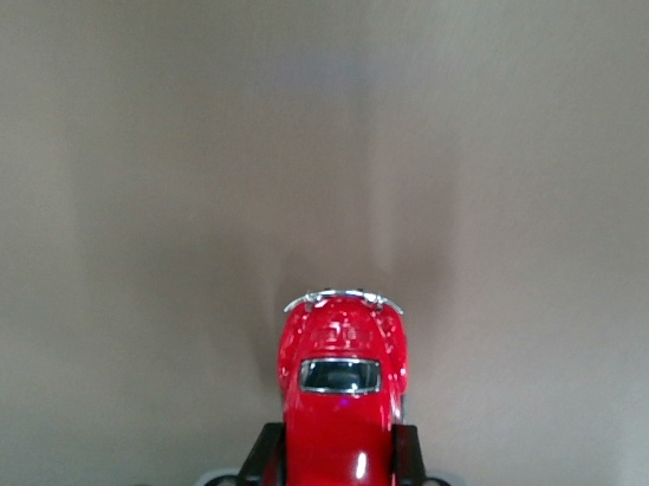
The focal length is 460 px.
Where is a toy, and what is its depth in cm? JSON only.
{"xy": [342, 401], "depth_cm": 13.9}
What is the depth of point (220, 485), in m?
0.116
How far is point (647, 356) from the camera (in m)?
0.181
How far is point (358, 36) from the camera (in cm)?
15.9
